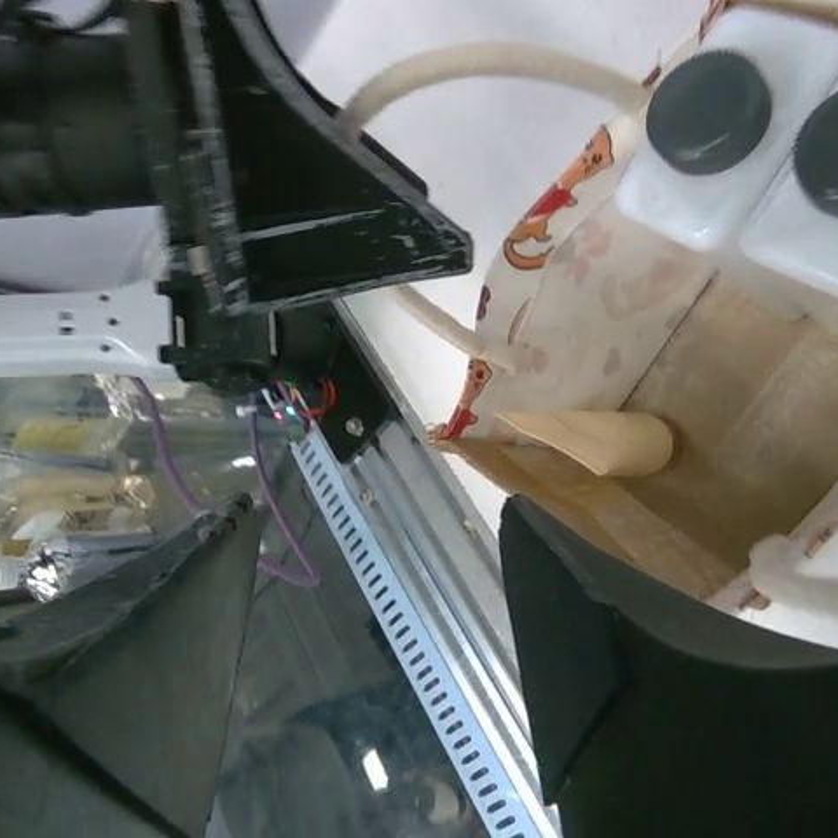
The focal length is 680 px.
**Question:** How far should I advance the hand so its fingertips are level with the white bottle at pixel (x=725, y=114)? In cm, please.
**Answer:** 12.1cm

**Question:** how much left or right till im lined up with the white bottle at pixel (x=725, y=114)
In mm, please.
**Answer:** right: 105mm

